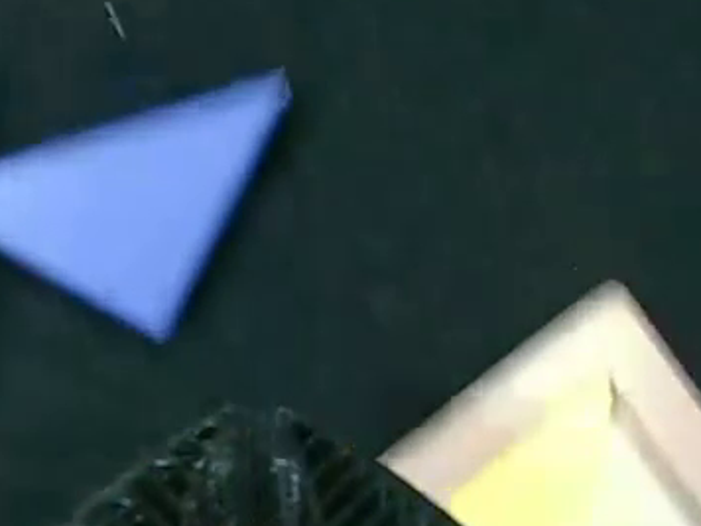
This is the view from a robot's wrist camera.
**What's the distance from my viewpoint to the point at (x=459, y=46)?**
About 17.0 cm from the camera.

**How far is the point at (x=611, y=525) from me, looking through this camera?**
That's 17.7 cm.

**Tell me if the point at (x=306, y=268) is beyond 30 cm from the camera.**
no

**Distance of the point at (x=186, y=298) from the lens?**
Estimated at 16.9 cm.

